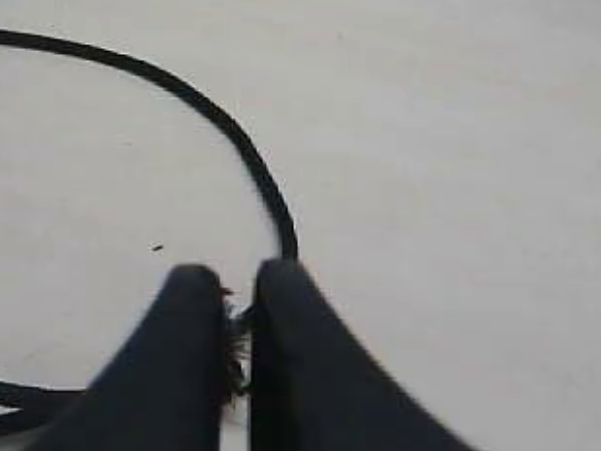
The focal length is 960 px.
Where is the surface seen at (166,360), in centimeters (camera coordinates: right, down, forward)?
(-1.3, 1.3, 9.1)

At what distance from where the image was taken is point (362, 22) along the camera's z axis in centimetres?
58.9

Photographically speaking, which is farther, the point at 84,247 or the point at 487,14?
the point at 487,14

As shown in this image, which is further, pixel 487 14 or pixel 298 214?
pixel 487 14

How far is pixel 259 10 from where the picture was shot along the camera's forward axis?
56.6 cm

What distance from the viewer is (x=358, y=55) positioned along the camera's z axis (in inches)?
21.95

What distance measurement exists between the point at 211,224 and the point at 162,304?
31.6 centimetres

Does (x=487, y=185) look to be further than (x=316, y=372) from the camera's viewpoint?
Yes

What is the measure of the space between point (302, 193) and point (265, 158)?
1.08 inches

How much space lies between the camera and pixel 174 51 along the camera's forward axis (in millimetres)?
510

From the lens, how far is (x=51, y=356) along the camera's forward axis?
1.128 ft

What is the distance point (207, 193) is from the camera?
0.433 metres

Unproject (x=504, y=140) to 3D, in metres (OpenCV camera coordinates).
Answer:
(0.109, -0.046, 0.529)

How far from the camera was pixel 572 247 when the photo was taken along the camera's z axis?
0.474 m

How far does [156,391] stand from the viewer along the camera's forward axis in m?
0.086

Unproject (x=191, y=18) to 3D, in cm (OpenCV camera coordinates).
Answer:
(-6.2, -11.9, 54.0)

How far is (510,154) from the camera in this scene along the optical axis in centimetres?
52.0

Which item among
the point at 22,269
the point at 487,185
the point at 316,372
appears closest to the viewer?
the point at 316,372

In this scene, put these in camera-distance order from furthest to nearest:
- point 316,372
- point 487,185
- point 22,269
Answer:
point 487,185 > point 22,269 > point 316,372

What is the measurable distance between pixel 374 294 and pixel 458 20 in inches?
10.80

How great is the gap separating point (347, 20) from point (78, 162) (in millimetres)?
229

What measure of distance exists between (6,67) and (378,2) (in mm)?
258

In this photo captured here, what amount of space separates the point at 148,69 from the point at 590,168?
0.241 m
